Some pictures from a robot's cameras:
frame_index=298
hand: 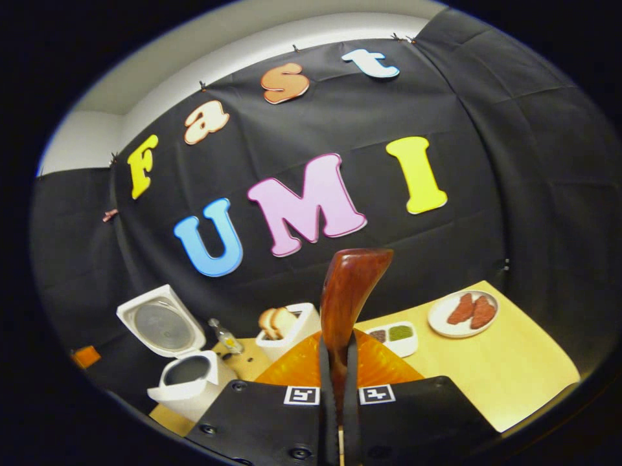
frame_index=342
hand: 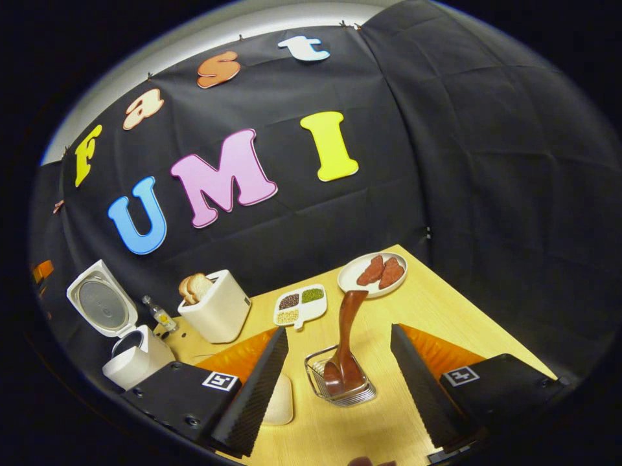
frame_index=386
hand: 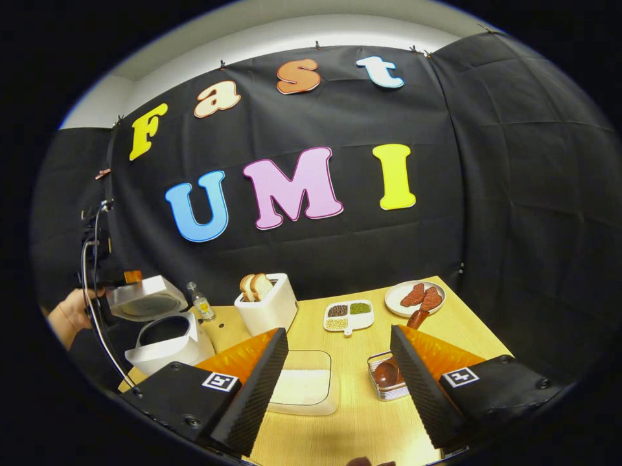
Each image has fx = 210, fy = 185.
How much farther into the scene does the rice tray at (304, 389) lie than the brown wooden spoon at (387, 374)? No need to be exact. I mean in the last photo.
5 centimetres
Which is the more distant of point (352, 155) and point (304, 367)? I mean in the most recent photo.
point (352, 155)
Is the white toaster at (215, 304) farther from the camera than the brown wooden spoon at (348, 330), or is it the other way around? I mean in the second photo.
the white toaster
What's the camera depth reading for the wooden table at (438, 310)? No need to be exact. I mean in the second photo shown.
33 centimetres
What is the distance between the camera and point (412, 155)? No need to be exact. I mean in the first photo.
61 centimetres
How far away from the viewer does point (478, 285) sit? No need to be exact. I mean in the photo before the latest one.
65 centimetres
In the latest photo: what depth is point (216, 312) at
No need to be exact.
80 centimetres
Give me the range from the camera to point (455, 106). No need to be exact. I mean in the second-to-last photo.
46 centimetres
